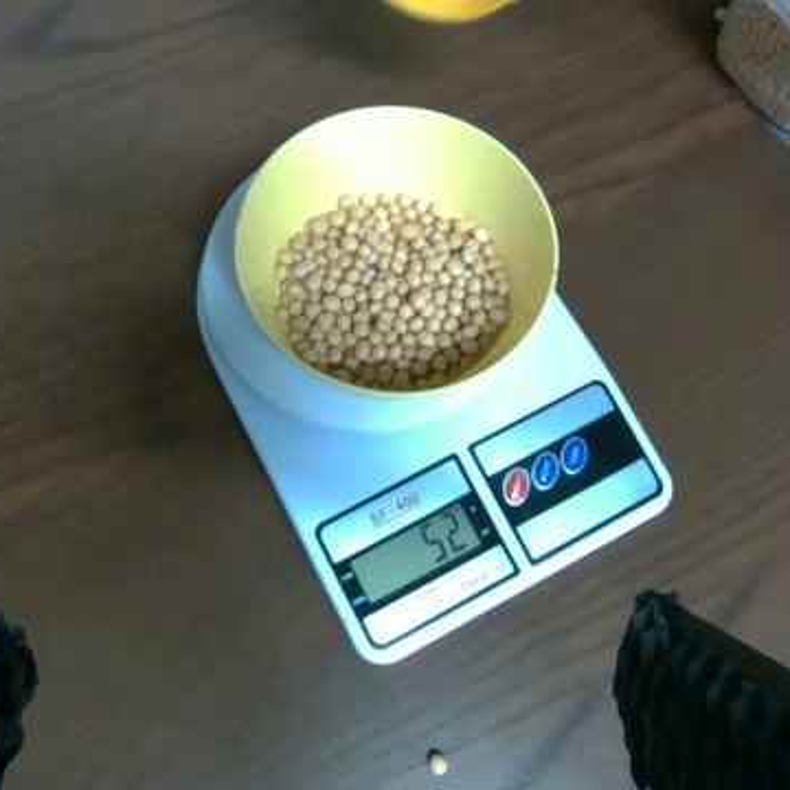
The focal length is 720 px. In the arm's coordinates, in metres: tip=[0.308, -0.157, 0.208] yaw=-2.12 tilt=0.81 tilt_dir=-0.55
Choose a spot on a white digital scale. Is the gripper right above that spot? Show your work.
White digital scale: pixel (455, 492)
Going straight down, the gripper lands at: (320, 655)
Gap right in the image ≈ 0.055 m
Gap up in the image ≈ 0.064 m
Image right, in the arm's axes = (cos(yaw), sin(yaw)) = (cos(-2.12), sin(-2.12)) = (-0.522, -0.853)
Image up, in the arm's axes = (-sin(yaw), cos(yaw)) = (0.853, -0.522)
Move = gap right × image right + gap up × image up = 0.055 × (-0.522, -0.853) + 0.064 × (0.853, -0.522) = (0.026, -0.080) m
New position = tip + move = (0.308, -0.157) + (0.026, -0.080) = (0.334, -0.237) m
Length of the move = √(0.026² + (-0.080)²) = 0.084 m
Lined up (within 0.02 m)? 0.084 ≥ 0.02, so no
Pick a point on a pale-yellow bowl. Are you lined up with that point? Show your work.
Pale-yellow bowl: pixel (380, 150)
Going straight down, the gripper lands at: (320, 655)
Gap right in the image ≈ 0.023 m
Gap up in the image ≈ 0.195 m
Image right, in the arm's axes = (cos(yaw), sin(yaw)) = (cos(-2.12), sin(-2.12)) = (-0.522, -0.853)
Image up, in the arm's axes = (-sin(yaw), cos(yaw)) = (0.853, -0.522)
Move = gap right × image right + gap up × image up = 0.023 × (-0.522, -0.853) + 0.195 × (0.853, -0.522) = (0.154, -0.121) m
New position = tip + move = (0.308, -0.157) + (0.154, -0.121) = (0.462, -0.278) m
Length of the move = √(0.154² + (-0.121)²) = 0.196 m
Lined up (within 0.02 m)? 0.196 ≥ 0.02, so no
